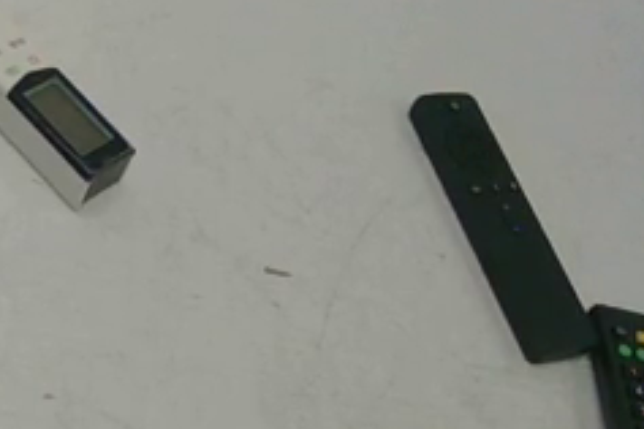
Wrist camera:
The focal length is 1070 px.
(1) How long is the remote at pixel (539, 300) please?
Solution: About 0.149 meters
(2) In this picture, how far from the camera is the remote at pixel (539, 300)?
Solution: About 0.498 meters
